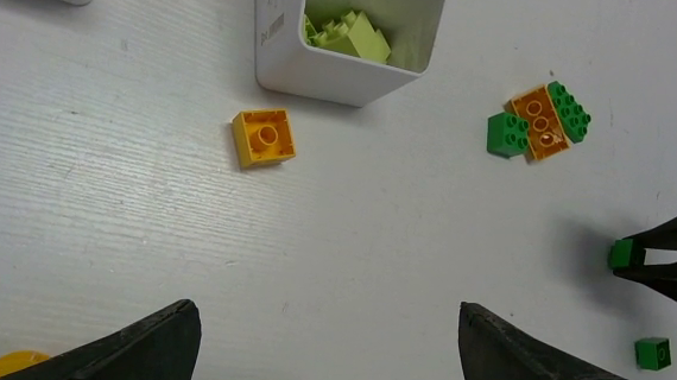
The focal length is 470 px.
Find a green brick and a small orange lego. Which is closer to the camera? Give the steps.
Green brick: at (507, 130), depth ≈ 41.6 cm
Small orange lego: at (264, 139), depth ≈ 30.9 cm
Depths: 30.9 < 41.6
Closer: small orange lego
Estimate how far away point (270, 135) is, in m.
0.30
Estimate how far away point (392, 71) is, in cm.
29.0
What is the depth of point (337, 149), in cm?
34.8
